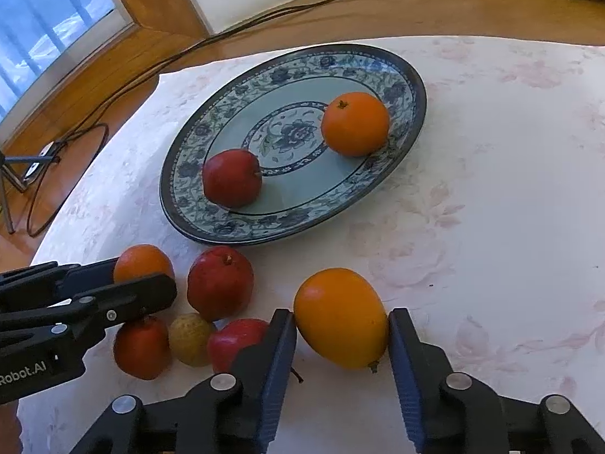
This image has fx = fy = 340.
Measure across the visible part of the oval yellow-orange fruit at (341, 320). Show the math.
Real size ≈ 3.1 cm
Edges: (322, 356), (365, 279)
Size in the image = √((365 − 322)² + (356 − 279)²) = 88 px
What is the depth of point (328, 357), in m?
0.11
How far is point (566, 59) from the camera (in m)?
0.19
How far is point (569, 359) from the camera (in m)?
0.10
